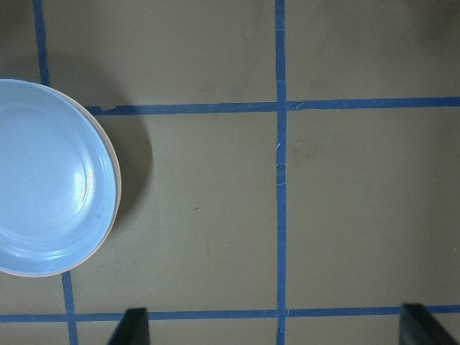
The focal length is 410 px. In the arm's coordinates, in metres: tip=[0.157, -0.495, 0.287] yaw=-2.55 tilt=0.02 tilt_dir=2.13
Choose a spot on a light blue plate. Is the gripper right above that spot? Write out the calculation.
Light blue plate: pixel (37, 171)
Going straight down, the gripper lands at: (252, 184)
Offset right in the picture ~ -0.230 m
Offset up in the picture ~ 0.020 m
Picture right, in the arm's axes = (cos(yaw), sin(yaw)) = (cos(-2.55), sin(-2.55)) = (-0.830, -0.558)
Picture up, in the arm's axes = (-sin(yaw), cos(yaw)) = (0.558, -0.830)
Move = offset right * picture right + offset up * picture up = -0.230 * (-0.830, -0.558) + 0.020 * (0.558, -0.830) = (0.202, 0.112) m
Target = tip + move = (0.157, -0.495) + (0.202, 0.112) = (0.359, -0.383) m
Length of the move = sqrt(0.202**2 + 0.112**2) = 0.231 m
Lined up (within 0.02 m)? 0.231 >= 0.02, so no
